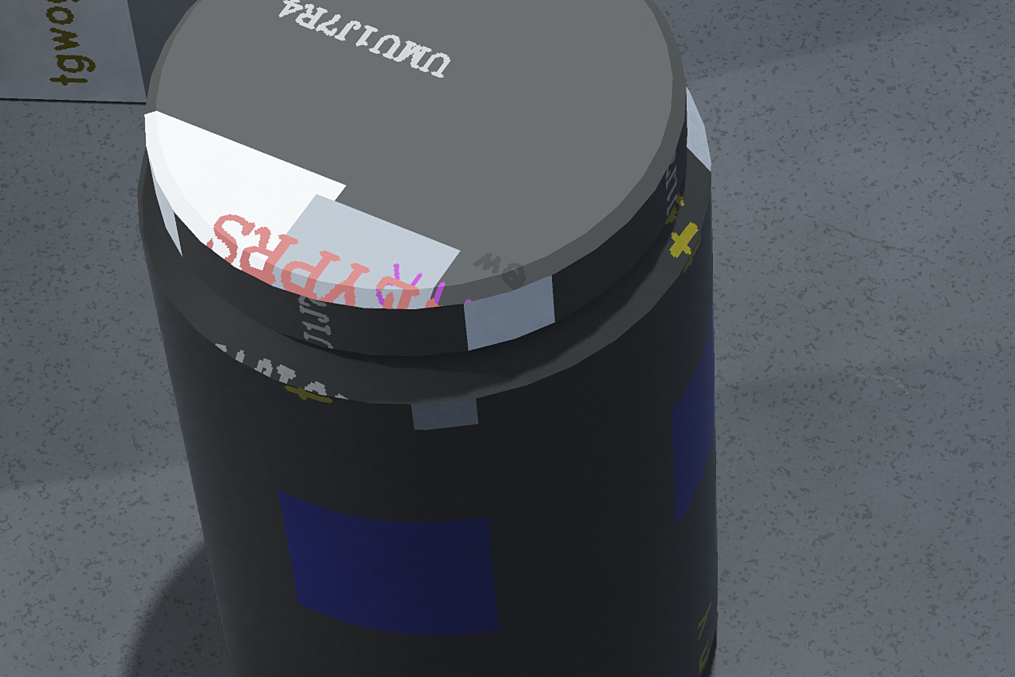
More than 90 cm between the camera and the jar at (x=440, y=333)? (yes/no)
No

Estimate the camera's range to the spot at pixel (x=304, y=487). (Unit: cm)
About 55.5 cm

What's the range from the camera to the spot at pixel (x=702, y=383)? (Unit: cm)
About 57.7 cm

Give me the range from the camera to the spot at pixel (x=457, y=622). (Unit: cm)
About 57.6 cm

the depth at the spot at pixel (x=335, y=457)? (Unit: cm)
About 54.5 cm

